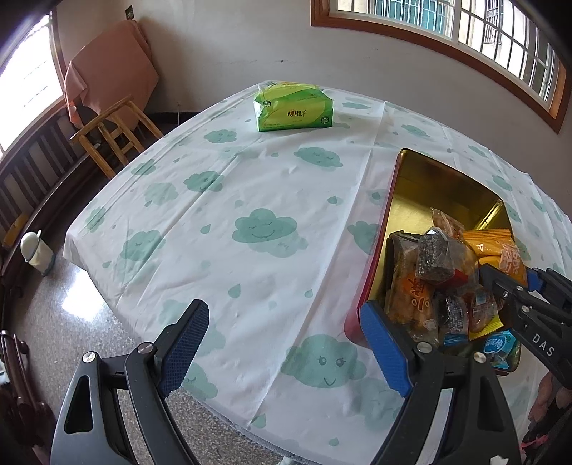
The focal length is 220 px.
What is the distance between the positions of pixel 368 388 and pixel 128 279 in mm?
261

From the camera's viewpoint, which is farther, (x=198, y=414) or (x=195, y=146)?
(x=198, y=414)

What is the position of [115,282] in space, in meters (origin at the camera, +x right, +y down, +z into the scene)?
(-0.196, 0.045, 0.197)

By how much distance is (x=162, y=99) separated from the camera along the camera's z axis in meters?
1.590

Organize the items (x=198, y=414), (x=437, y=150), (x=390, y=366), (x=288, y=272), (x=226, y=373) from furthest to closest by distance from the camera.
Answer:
(x=198, y=414)
(x=437, y=150)
(x=288, y=272)
(x=226, y=373)
(x=390, y=366)

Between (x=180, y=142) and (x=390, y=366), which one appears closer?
(x=390, y=366)

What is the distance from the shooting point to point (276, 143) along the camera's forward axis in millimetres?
325

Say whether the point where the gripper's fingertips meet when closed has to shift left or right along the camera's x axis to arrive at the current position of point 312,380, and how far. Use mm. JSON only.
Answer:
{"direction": "right", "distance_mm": 22}

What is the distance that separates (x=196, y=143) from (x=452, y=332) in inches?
17.48

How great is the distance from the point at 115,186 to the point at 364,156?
428 millimetres

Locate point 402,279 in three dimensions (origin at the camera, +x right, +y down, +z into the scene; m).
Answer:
(0.091, 0.028, 0.152)

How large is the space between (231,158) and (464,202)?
35.4 centimetres

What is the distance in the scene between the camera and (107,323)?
76.1cm

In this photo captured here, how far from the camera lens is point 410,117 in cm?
41.7

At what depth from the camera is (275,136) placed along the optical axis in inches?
13.31

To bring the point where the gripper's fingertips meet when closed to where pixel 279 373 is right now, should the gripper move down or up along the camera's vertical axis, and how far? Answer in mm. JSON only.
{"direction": "down", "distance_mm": 68}

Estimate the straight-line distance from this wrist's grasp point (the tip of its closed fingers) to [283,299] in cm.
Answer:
5.9

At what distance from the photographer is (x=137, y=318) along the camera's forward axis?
175 mm

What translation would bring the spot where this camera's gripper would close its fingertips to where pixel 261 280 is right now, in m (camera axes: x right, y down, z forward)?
(-0.021, -0.001, 0.069)

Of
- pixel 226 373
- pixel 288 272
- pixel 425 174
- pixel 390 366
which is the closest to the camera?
pixel 390 366

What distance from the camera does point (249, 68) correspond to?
1.109m

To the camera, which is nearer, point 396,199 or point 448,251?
point 448,251

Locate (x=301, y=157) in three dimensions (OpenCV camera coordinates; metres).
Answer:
(0.024, -0.123, 0.301)

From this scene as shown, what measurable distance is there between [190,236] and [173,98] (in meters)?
2.106

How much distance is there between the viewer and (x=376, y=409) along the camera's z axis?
128 mm

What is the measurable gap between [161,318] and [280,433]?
14.6cm

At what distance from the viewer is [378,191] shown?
0.260 meters
